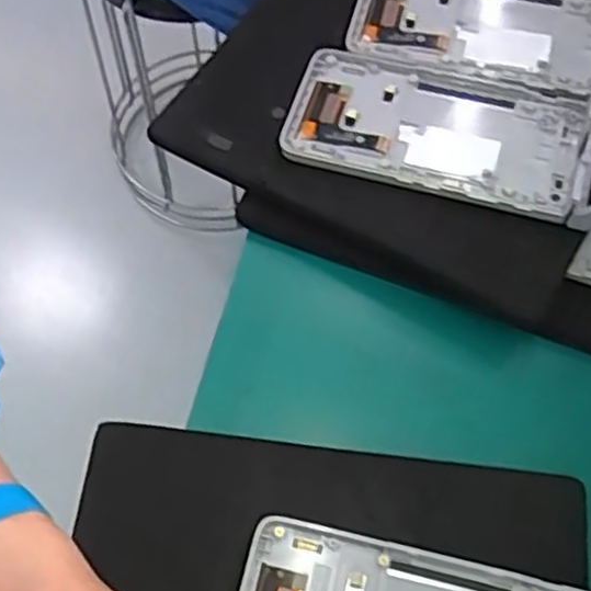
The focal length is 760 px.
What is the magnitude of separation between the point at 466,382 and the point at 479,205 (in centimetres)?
10.1

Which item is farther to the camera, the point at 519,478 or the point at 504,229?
the point at 504,229

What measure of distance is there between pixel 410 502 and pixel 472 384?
0.323 feet

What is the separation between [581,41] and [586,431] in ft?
0.740

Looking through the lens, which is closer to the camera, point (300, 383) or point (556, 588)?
point (556, 588)

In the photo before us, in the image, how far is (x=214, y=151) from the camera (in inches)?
17.53

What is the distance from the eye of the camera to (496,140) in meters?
0.432

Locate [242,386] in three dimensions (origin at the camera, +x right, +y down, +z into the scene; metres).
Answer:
(-0.033, 0.059, 0.479)

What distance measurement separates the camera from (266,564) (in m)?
0.349

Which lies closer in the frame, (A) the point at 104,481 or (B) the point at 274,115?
(A) the point at 104,481

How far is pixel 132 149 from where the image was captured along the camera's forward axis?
126.4 centimetres

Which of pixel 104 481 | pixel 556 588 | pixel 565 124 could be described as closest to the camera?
pixel 556 588

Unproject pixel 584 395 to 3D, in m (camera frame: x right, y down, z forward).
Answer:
(0.161, 0.057, 0.420)

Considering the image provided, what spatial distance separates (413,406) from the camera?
456 millimetres

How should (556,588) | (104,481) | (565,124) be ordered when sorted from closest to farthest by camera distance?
(556,588)
(104,481)
(565,124)

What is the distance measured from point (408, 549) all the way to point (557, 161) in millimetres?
224

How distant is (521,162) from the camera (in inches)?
16.63

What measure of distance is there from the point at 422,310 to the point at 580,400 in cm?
10.1

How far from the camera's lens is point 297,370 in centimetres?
47.3

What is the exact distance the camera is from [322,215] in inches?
16.80

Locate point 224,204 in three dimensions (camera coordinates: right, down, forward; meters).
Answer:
(-0.114, -0.142, 1.248)

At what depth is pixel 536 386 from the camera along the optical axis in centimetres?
42.8

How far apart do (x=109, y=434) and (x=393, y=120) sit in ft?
0.772
